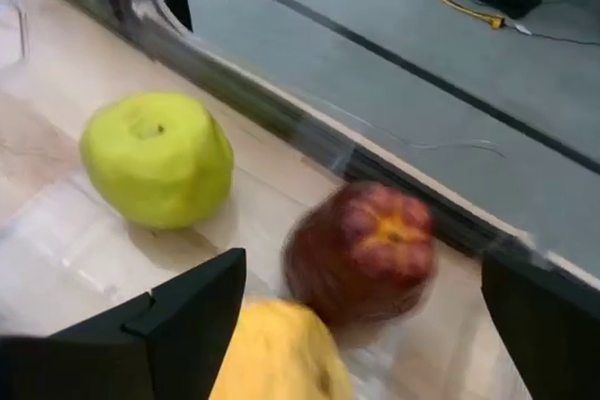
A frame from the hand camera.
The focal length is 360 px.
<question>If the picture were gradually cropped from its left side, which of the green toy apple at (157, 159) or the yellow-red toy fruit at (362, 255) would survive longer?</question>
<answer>The yellow-red toy fruit</answer>
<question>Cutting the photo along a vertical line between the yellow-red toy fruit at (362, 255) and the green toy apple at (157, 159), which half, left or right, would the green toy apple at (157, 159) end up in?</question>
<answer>Left</answer>
